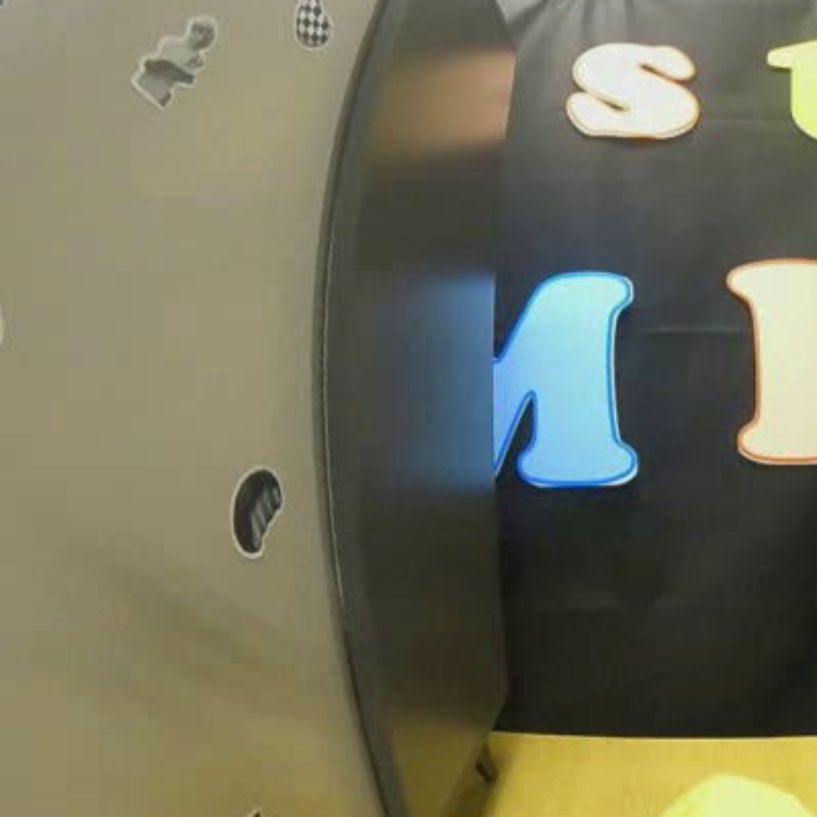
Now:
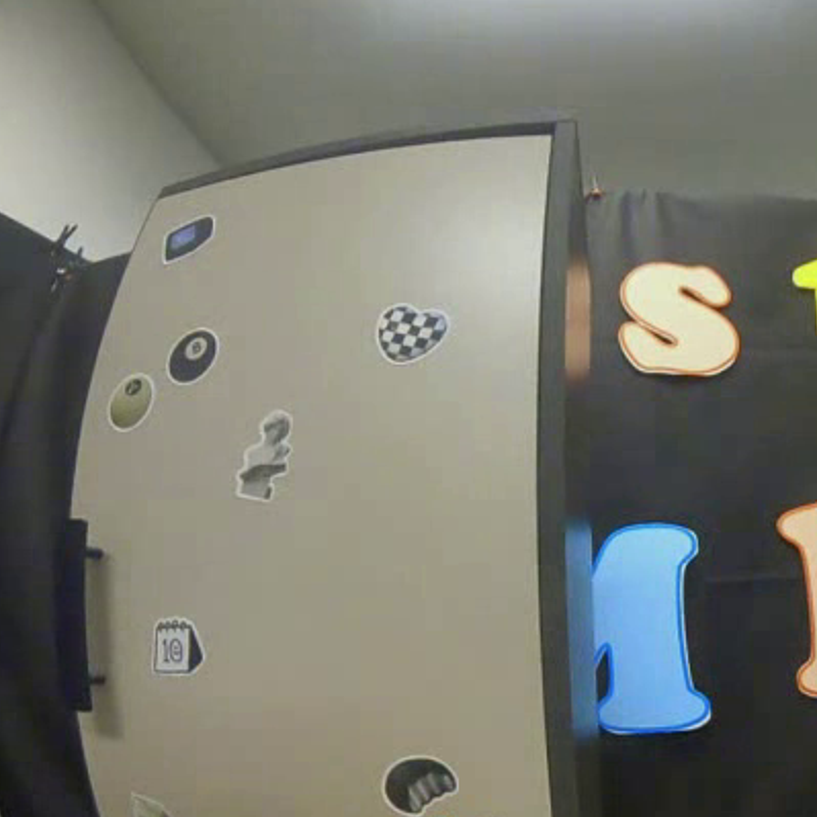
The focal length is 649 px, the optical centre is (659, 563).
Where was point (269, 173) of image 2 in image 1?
out of view
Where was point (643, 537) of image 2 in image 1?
[576, 285]
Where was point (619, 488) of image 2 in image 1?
[551, 238]
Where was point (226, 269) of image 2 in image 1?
out of view
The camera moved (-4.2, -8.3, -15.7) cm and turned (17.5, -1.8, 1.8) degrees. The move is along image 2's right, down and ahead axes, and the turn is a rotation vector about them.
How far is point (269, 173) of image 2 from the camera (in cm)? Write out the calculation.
Same point in image 1: out of view, so can't triangulate
Depth by eye ≈ 39.0 cm
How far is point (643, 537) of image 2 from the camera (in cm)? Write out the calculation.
Same point in image 1: (576, 285)
Lens distortion: too large to triangulate
Depth by eye ≈ 89.0 cm
